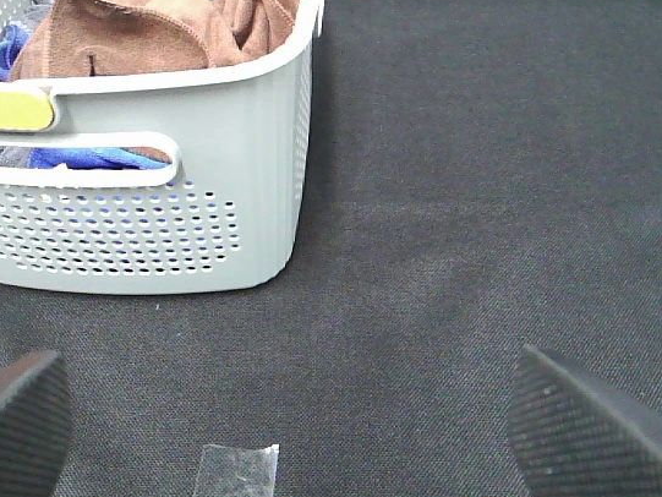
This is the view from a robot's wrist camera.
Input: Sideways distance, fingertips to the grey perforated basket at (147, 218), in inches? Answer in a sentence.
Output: The off-center distance of the grey perforated basket at (147, 218) from the gripper centerline is 3.1 inches left.
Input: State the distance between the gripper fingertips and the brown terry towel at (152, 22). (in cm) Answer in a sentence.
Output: The straight-line distance between the gripper tips and the brown terry towel at (152, 22) is 38.5 centimeters.
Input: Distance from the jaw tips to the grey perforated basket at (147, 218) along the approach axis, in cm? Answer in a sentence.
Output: Projected onto the approach axis, the distance from the fingertips to the grey perforated basket at (147, 218) comes to 23.2 centimeters.
